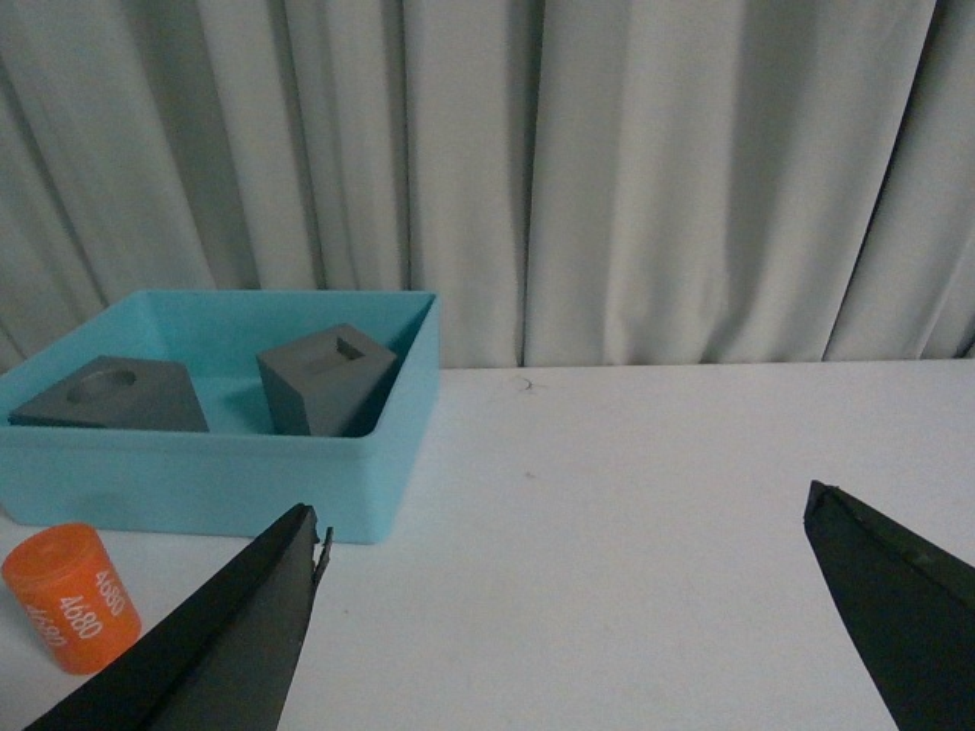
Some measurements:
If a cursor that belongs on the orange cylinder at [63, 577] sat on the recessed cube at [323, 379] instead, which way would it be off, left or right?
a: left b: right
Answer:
b
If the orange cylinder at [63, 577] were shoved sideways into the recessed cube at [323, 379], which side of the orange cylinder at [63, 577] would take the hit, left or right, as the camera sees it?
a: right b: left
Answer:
a
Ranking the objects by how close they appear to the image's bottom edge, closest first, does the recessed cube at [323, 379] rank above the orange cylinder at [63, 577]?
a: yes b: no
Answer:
b
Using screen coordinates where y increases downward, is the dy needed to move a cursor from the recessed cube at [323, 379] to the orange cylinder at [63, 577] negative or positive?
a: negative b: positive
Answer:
b
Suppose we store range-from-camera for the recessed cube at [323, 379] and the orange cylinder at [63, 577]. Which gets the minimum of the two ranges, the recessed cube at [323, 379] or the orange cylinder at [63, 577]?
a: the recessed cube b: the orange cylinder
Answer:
b
